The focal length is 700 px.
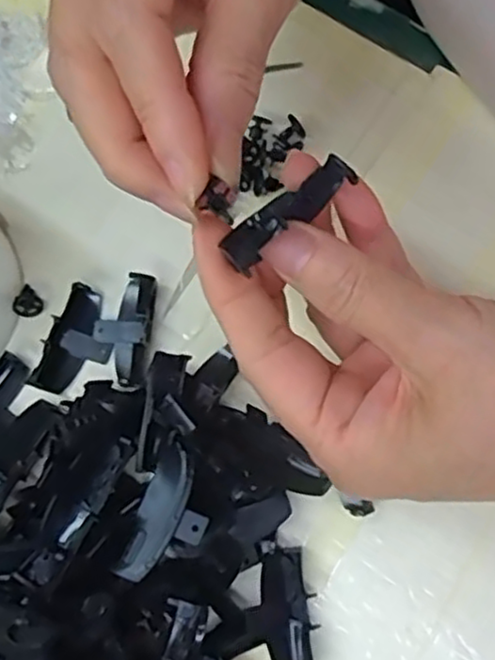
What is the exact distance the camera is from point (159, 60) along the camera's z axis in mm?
167

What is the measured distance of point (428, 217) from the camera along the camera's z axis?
271mm

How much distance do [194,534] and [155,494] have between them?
0.017m

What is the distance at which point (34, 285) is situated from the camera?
0.284 meters

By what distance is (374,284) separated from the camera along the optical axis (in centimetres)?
17.9

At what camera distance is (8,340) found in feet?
0.912

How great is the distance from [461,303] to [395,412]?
1.29 inches

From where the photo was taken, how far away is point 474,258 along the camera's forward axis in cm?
26.3

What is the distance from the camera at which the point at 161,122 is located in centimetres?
17.1

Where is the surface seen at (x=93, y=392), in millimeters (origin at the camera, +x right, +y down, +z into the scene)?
(-52, 22, 251)

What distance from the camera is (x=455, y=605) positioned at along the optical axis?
231 millimetres

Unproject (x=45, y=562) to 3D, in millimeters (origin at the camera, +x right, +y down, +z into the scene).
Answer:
(-63, 74, 231)

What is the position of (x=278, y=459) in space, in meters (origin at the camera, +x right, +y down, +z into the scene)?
(0.012, 0.044, 0.234)

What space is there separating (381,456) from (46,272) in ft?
0.543

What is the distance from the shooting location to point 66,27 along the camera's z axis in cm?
17.7

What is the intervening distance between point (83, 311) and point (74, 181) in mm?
58

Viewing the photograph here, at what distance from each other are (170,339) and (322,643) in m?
0.122
